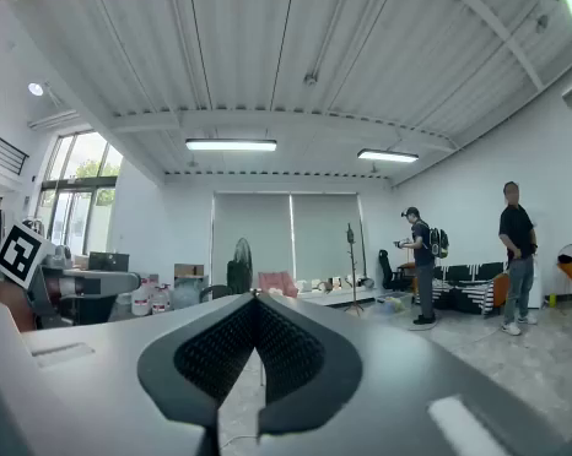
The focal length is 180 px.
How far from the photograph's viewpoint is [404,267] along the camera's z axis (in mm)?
3898

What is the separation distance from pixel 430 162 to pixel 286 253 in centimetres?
356.1

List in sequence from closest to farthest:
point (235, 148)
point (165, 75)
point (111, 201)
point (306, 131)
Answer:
point (165, 75), point (235, 148), point (306, 131), point (111, 201)

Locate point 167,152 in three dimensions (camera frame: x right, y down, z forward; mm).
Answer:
(-2036, -1283, 2624)

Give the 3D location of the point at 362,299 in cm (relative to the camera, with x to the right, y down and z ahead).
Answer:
(169.1, 158.4, 392.3)

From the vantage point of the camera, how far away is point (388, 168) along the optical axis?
3.916 meters

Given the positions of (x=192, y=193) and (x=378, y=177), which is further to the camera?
(x=378, y=177)

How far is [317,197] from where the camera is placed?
4.291m

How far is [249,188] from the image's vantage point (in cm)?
386.0

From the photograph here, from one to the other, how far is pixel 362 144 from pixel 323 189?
1517mm

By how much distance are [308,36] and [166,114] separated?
1787 mm

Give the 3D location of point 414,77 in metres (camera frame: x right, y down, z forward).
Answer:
(1.484, -1.574, 1.463)

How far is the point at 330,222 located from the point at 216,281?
2.808 meters

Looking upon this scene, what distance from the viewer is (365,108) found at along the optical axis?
6.569 ft

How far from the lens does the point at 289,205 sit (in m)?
4.134

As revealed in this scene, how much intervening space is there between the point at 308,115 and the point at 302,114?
80mm

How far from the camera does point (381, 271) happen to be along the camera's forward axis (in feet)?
13.799

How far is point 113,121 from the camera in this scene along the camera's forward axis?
1499 mm

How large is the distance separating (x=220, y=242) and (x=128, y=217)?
218.7 cm

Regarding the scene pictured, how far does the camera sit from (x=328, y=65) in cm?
138.3

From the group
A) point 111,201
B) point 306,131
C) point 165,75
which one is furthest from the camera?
point 111,201
